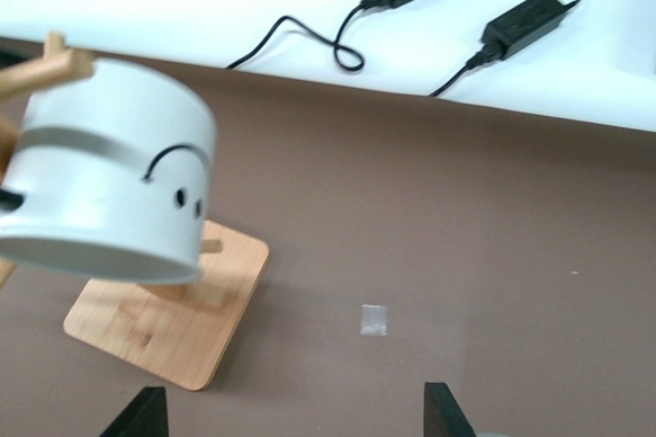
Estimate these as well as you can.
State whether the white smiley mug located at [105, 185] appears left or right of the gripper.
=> Left, judging by the image.
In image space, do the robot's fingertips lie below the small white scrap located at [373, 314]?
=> Yes.
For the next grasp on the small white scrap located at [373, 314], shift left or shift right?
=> Right, I think.
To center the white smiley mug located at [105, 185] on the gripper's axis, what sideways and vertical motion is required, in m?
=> To line the gripper up with the white smiley mug located at [105, 185] in its own frame, it should move 0.078 m left and 0.079 m up.
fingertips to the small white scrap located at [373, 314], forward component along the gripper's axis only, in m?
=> Around 0.274 m forward.
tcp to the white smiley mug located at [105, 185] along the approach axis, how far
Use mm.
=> It's 16 mm.
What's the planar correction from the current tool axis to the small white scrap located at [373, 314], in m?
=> Move the gripper 0.058 m right and 0.047 m down.
